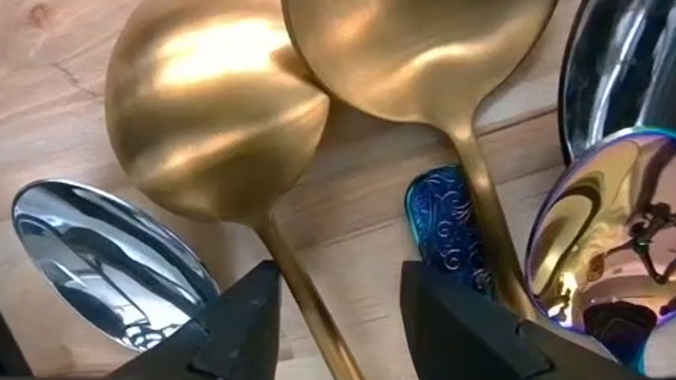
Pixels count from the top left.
From the camera's view, which side of the gold ladle faces away from the silver spoon near (107,262), right or left, so a sideways reach there won't hit the silver spoon near (107,262)? Format: JSON
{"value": "right"}
Cutting the print down the middle and keeping only the right piece, would you still have most of the gold ladle? Format: JSON
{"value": "no"}
Taking x to grow rightward, would the offset dx = x_object - x_centre for the iridescent purple spoon near (626,232) be positive or negative? Format: JSON
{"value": "positive"}
Someone behind the camera is looking at the iridescent purple spoon near (626,232). Which way should they turn their head to see the silver spoon near (107,262), left or right? Format: JSON
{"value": "left"}
Measuring distance in pixels from the image's bottom edge, which of the gold ladle or the silver spoon near (107,262) is farther? Format: JSON
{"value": "the gold ladle"}
